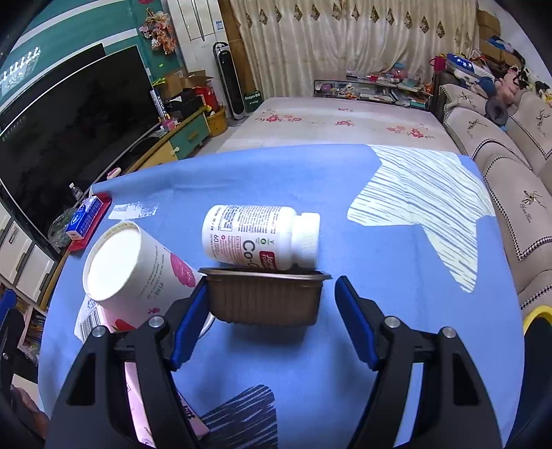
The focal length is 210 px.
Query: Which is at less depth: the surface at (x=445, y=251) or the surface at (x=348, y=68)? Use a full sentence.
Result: From the camera's viewpoint, the closer of the surface at (x=445, y=251) and the surface at (x=348, y=68) is the surface at (x=445, y=251).
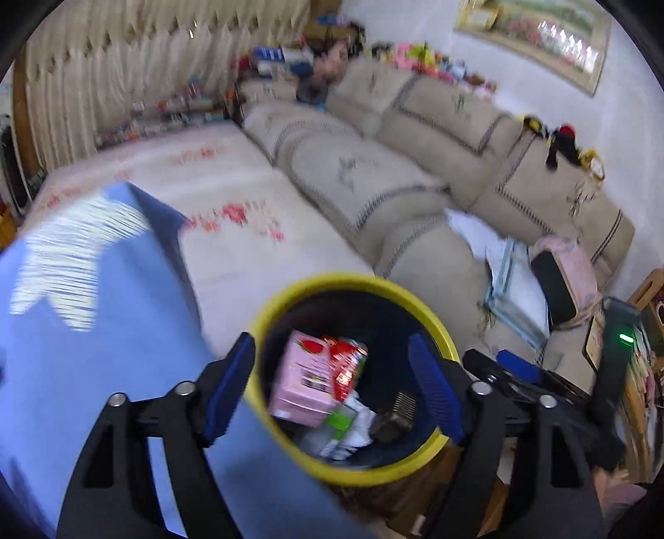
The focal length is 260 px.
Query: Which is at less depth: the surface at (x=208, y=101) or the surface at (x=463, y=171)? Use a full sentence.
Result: From the camera's viewpoint, the closer of the surface at (x=208, y=101) and the surface at (x=463, y=171) is the surface at (x=463, y=171).
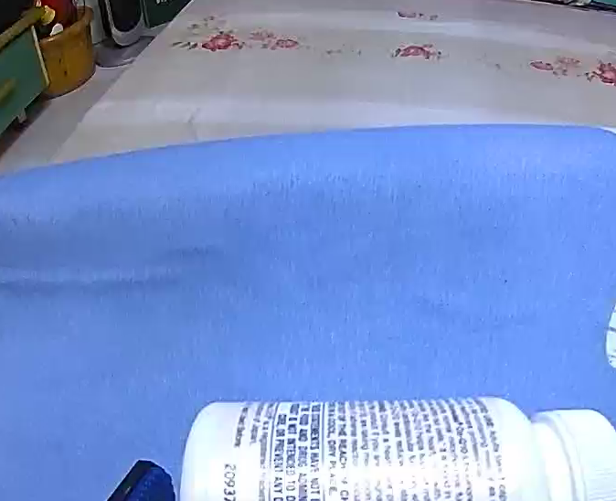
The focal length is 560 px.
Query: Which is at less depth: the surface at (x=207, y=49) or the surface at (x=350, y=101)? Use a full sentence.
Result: From the camera's viewpoint, the closer of the surface at (x=207, y=49) and the surface at (x=350, y=101) is the surface at (x=350, y=101).
